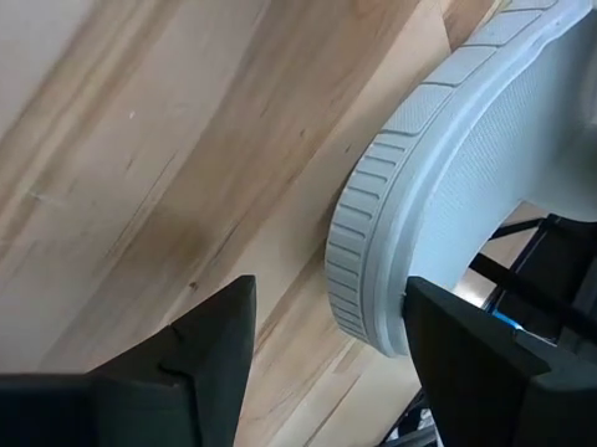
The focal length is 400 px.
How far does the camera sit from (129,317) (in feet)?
0.334

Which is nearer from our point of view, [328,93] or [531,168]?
[328,93]

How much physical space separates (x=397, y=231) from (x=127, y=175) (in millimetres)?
66

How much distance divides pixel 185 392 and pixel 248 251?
2.64 inches

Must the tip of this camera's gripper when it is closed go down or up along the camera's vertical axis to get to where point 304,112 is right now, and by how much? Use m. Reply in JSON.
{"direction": "up", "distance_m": 0.049}

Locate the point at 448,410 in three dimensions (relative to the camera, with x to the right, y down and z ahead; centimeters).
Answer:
(3.1, 3.8, 8.1)

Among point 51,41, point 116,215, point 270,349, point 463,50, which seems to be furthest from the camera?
point 270,349

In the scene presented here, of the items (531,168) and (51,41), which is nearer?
(51,41)

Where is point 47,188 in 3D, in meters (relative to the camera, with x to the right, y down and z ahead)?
(-0.046, -0.006, 0.074)

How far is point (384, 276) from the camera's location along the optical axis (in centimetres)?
10.9

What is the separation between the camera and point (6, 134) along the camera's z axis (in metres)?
0.065

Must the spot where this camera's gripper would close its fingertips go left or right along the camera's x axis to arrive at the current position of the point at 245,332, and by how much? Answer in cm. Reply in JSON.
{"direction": "left", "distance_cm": 2.3}

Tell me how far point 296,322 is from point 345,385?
98mm

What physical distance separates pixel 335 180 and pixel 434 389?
0.226ft

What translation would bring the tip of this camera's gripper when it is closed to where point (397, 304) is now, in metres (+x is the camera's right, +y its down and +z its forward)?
(0.017, 0.003, 0.004)

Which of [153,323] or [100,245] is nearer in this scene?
[100,245]

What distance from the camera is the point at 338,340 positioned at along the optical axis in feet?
0.644

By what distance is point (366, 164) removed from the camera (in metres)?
0.117

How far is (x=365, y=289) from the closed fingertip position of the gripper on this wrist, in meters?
0.009

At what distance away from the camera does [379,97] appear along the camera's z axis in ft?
0.411

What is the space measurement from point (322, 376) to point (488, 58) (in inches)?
6.34

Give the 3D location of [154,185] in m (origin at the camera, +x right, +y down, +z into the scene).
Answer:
(-0.031, -0.008, 0.088)

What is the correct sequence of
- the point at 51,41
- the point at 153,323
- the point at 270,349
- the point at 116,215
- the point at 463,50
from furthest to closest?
the point at 270,349, the point at 463,50, the point at 153,323, the point at 116,215, the point at 51,41

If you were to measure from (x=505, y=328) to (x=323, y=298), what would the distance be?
0.096 meters

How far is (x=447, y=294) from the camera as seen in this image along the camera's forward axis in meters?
0.093

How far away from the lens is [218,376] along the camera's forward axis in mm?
69

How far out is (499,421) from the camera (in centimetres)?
6.5
